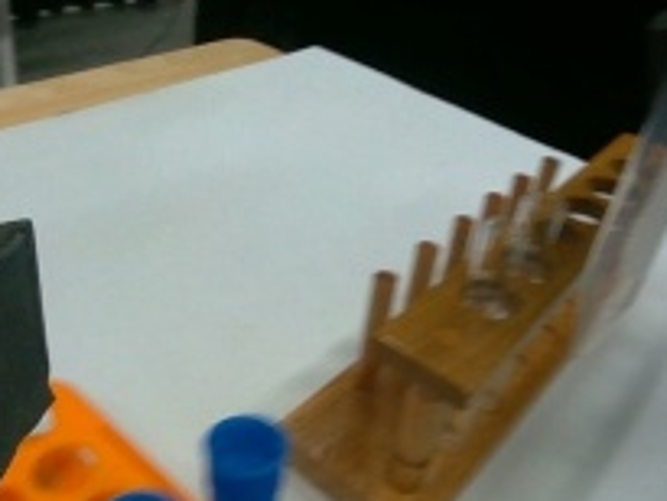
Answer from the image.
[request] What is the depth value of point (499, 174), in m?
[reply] About 0.520 meters
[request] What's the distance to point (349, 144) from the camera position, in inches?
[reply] About 20.5 inches
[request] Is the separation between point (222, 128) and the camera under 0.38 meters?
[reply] No
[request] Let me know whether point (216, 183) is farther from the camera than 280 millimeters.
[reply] Yes
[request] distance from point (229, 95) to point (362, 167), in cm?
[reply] About 13.7 centimeters
